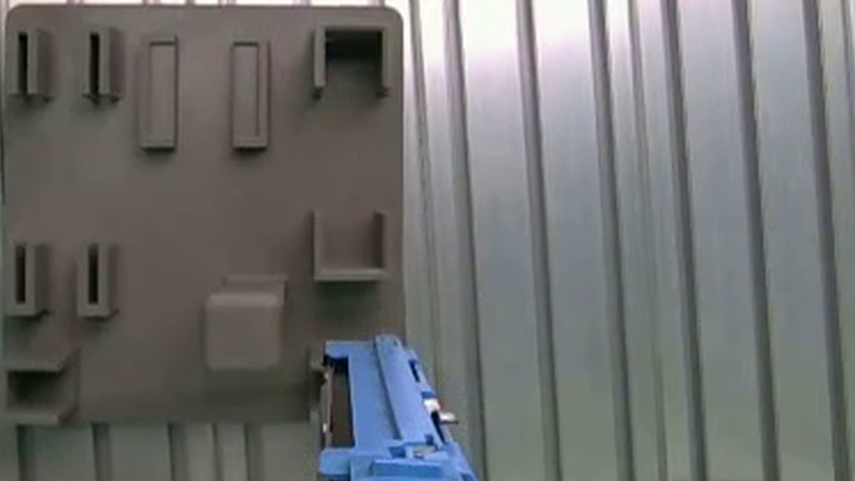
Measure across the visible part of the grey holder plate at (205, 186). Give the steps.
Physical size: about 21.4 cm
Edges: (202, 8), (202, 420)
Apparent size = 420 - 8 = 412 px
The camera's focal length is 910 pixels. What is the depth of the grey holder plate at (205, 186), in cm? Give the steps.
Depth = focal length * physical size / apparent size = 910 * 21.4 / 412 = 47.3 cm
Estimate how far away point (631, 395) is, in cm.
48.8
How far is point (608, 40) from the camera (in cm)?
48.9
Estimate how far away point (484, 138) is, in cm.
48.6
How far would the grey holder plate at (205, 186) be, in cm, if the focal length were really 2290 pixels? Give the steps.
Depth = focal length * physical size / apparent size = 2290 * 21.4 / 412 = 118.9 cm
